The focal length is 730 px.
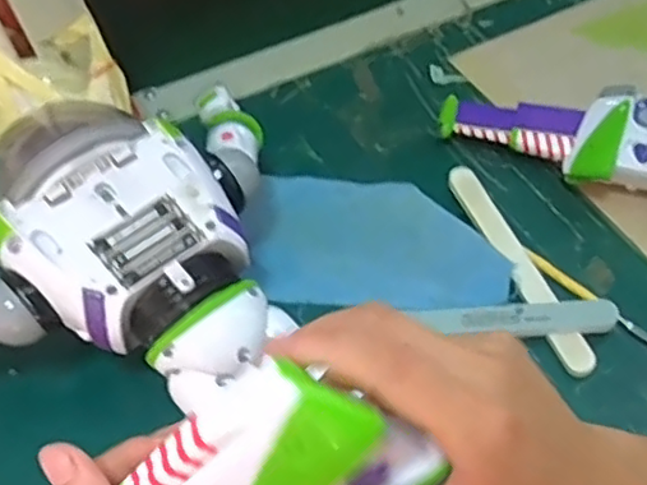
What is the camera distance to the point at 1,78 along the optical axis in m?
0.485

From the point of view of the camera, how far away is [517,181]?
0.537 meters

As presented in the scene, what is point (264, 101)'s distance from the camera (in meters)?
0.595

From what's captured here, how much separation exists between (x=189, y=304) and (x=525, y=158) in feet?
0.900

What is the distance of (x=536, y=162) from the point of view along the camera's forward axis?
0.539 m

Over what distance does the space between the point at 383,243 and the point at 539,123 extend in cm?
15.1

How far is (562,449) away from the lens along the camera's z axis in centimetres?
23.0

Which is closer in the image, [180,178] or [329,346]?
[329,346]

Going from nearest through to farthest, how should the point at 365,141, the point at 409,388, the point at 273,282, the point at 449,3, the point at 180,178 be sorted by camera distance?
the point at 409,388 < the point at 180,178 < the point at 273,282 < the point at 365,141 < the point at 449,3

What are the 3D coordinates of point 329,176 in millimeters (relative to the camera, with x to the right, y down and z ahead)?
(7, -46, 550)

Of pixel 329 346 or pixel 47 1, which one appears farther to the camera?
pixel 47 1

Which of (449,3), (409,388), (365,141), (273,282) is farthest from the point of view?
(449,3)

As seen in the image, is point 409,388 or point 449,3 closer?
point 409,388

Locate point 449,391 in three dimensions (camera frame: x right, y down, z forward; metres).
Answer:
(0.039, 0.046, 0.218)

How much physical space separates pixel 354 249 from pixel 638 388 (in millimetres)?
208

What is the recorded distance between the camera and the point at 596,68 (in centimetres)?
60.0

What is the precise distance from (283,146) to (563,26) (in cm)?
28.2

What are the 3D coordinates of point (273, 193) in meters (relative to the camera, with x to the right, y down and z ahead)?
(-0.033, -0.033, 0.542)

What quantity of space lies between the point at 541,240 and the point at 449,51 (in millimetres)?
207

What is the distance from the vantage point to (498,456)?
0.698 ft

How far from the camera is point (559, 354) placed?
0.439m

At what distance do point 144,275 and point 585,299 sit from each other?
0.275 metres

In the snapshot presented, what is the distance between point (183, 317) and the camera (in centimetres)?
40.6
